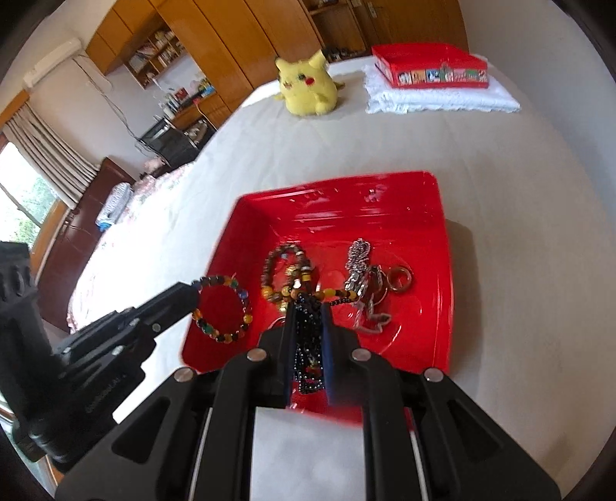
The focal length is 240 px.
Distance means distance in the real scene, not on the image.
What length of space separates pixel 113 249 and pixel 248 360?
6.901 ft

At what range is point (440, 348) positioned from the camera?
177mm

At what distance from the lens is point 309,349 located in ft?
0.374

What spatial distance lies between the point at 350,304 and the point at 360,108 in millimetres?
424

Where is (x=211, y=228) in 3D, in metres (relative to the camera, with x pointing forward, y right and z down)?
(0.411, -0.180, -0.044)

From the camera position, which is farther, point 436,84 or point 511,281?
point 436,84

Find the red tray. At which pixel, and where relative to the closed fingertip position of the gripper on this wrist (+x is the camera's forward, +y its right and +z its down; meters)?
(385,200), offset (0.128, 0.087, -0.096)

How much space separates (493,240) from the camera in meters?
0.207

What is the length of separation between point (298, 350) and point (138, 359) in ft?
0.271

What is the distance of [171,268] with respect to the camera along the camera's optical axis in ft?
1.341

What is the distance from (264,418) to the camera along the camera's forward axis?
210mm

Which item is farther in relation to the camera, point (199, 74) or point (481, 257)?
point (199, 74)

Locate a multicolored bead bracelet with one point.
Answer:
[221, 308]

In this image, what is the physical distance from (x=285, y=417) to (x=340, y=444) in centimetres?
6.6

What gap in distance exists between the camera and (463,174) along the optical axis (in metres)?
0.264

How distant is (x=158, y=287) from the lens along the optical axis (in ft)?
1.311

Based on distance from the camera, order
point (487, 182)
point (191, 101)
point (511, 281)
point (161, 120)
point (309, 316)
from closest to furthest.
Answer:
point (309, 316) < point (511, 281) < point (487, 182) < point (161, 120) < point (191, 101)

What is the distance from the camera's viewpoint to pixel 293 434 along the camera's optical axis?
0.191 meters

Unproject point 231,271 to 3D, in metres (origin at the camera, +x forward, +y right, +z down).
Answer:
(0.292, -0.099, 0.024)
